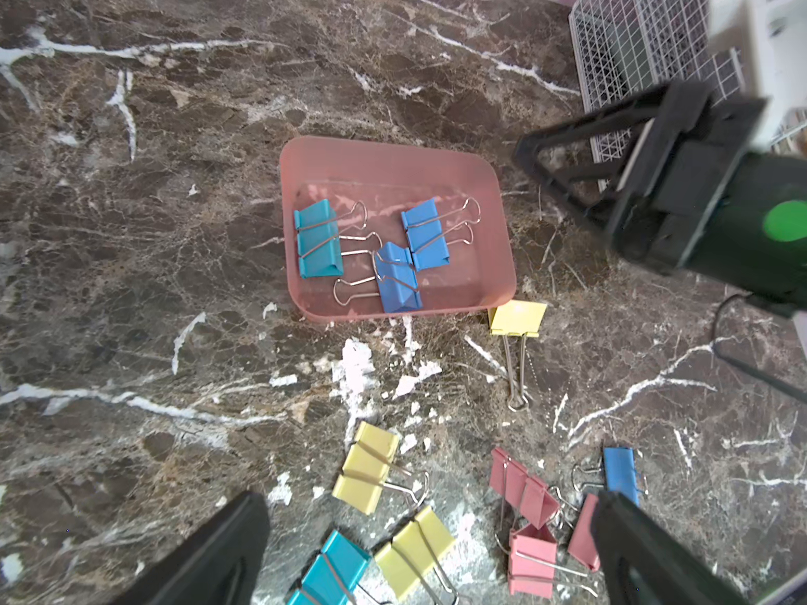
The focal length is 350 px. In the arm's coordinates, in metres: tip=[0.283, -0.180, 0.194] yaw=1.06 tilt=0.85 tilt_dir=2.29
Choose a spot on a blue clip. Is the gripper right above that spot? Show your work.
Blue clip: pixel (422, 219)
Going straight down, the gripper lands at: (341, 462)
Error right in the picture ≈ 0.052 m
Error up in the picture ≈ 0.185 m
Picture right, in the arm's axes = (cos(yaw), sin(yaw)) = (cos(1.06), sin(1.06)) = (0.489, 0.872)
Picture up, in the arm's axes = (-sin(yaw), cos(yaw)) = (-0.872, 0.489)
Move = error right × picture right + error up × picture up = 0.052 × (0.489, 0.872) + 0.185 × (-0.872, 0.489) = (-0.136, 0.136) m
Target = tip + move = (0.283, -0.180) + (-0.136, 0.136) = (0.147, -0.044) m
Distance to move = √((-0.136)² + 0.136²) = 0.192 m
Lined up (within 0.02 m)? 0.192 ≥ 0.02, so no
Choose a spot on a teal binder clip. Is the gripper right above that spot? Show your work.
Teal binder clip: pixel (318, 235)
Going straight down, the gripper lands at: (341, 462)
Error right in the picture ≈ -0.032 m
Error up in the picture ≈ 0.156 m
Picture right, in the arm's axes = (cos(yaw), sin(yaw)) = (cos(1.06), sin(1.06)) = (0.489, 0.872)
Picture up, in the arm's axes = (-sin(yaw), cos(yaw)) = (-0.872, 0.489)
Move = error right × picture right + error up × picture up = -0.032 × (0.489, 0.872) + 0.156 × (-0.872, 0.489) = (-0.152, 0.048) m
Target = tip + move = (0.283, -0.180) + (-0.152, 0.048) = (0.131, -0.132) m
Distance to move = √((-0.152)² + 0.048²) = 0.159 m
Lined up (within 0.02 m)? 0.159 ≥ 0.02, so no
